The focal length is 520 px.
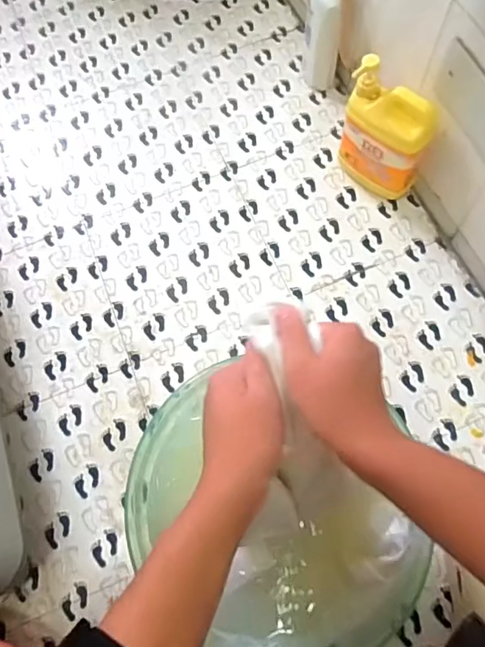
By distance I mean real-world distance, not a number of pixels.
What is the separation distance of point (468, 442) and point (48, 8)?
1.272 m

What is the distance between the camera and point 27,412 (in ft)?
2.844

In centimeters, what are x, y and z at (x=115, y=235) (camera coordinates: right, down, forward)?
(-24.0, -16.7, 97.9)

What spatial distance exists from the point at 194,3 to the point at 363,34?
0.475 meters

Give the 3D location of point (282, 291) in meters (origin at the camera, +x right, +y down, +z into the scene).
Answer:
(0.071, -0.057, 0.921)

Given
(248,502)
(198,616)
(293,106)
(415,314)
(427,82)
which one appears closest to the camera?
(198,616)

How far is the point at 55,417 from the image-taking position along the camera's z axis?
2.833 feet

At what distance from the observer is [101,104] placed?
108.4 cm

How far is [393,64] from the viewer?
2.877 feet

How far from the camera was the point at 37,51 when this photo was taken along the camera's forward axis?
44.80 inches

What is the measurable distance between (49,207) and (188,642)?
2.882ft

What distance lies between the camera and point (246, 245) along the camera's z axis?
958 mm

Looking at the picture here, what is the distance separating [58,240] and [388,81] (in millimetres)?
667

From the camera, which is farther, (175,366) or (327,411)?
(175,366)

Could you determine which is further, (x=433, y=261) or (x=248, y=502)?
(x=433, y=261)

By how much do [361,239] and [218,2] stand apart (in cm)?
68.4

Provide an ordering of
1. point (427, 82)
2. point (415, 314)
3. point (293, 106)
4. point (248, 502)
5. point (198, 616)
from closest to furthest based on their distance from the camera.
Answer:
point (198, 616) → point (248, 502) → point (427, 82) → point (415, 314) → point (293, 106)

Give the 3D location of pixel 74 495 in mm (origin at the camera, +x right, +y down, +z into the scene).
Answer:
(-258, 261, 820)

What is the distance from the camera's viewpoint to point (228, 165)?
3.350 ft

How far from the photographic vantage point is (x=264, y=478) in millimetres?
362

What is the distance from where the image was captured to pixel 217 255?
95.3 cm

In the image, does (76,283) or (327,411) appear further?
(76,283)

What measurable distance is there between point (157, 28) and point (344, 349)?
41.88 inches
